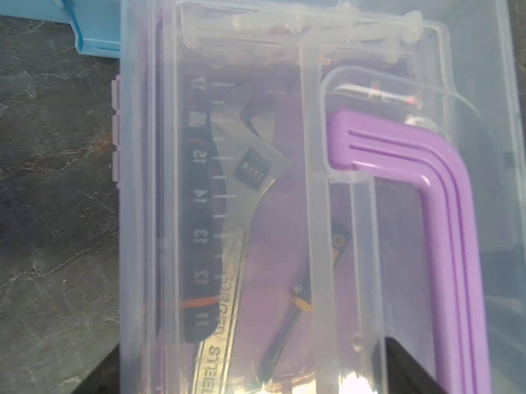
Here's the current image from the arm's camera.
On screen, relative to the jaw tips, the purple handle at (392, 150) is higher.
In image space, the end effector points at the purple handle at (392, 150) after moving up.
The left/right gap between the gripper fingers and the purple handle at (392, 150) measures 0.04 m to the right.
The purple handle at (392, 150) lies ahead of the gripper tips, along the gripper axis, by 0.02 m.
